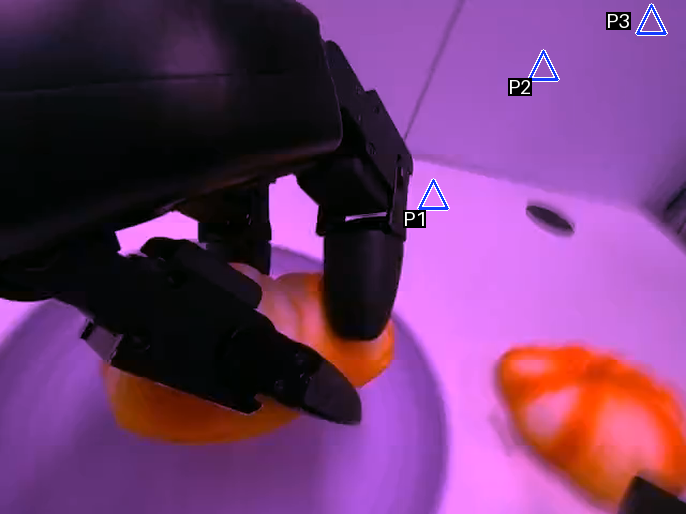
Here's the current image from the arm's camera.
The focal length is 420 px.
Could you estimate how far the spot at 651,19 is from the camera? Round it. Roughly 34 cm from the viewpoint.
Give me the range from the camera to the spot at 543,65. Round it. Around 37 cm.
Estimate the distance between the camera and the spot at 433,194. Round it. I'd estimate 40 cm.
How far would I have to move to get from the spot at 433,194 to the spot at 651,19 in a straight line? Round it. Roughly 22 cm.
